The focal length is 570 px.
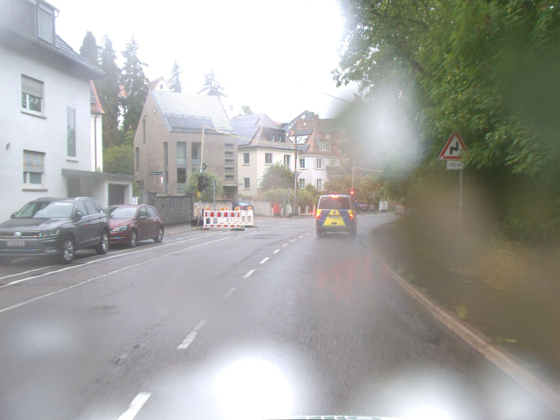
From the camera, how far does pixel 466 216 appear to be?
17.1 metres

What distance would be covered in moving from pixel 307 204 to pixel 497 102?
5344cm

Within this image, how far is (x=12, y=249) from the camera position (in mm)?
13685

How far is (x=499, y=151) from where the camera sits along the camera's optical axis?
38.8 ft

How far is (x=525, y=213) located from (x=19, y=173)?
18765mm

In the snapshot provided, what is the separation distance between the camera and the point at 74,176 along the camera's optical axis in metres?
27.4

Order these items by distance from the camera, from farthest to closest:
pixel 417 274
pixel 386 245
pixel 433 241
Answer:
pixel 386 245, pixel 433 241, pixel 417 274

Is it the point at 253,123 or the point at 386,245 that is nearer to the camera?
the point at 386,245

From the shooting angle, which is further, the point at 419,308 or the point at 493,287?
the point at 493,287

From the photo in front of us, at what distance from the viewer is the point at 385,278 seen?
1227 cm

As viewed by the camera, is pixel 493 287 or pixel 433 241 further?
pixel 433 241

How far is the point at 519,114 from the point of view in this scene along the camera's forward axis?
10085 mm

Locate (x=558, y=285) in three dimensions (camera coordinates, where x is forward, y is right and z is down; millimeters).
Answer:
(7903, 3981, 1022)

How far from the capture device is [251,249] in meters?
19.4

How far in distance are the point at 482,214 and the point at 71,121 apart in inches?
788

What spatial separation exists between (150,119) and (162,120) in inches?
124

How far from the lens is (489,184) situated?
53.0ft

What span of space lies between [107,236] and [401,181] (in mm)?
9213

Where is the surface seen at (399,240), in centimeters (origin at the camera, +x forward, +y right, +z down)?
(2218, 474, 114)

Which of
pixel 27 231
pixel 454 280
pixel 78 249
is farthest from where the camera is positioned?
pixel 78 249

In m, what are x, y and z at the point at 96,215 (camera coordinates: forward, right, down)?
(16.74, -5.35, 0.14)

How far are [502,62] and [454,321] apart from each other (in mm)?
5950

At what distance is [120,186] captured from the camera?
31.6m
